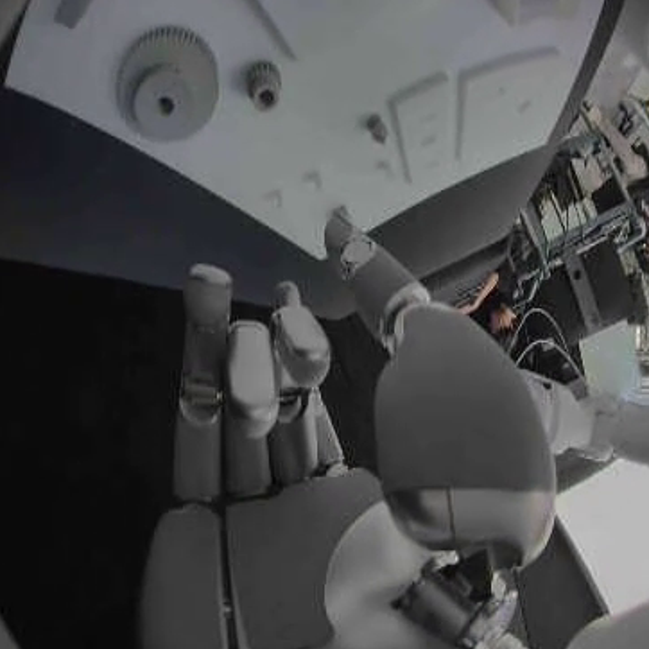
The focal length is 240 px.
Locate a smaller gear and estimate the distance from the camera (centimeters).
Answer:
(260, 81), 10.9 centimeters

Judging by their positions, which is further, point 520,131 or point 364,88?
point 520,131

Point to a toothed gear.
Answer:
(162, 81)

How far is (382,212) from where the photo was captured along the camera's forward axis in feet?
1.040

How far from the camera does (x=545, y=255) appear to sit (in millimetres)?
780

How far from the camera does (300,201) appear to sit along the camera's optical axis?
0.246m

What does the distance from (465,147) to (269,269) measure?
0.302 meters

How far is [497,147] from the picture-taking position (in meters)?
0.224

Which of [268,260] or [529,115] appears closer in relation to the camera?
[529,115]

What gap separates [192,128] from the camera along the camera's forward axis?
12.1cm

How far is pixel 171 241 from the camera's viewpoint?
0.230m

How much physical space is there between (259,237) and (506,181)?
397 millimetres

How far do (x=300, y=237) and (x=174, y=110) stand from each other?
0.215 m

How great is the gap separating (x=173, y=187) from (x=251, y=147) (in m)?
0.075

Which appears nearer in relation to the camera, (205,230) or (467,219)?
(205,230)

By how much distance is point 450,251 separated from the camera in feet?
1.853

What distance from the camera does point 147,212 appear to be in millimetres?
183

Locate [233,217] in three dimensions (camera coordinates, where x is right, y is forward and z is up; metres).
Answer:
(-0.097, 0.241, 0.090)

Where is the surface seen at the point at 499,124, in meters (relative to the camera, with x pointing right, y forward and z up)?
(0.185, 0.187, 0.179)
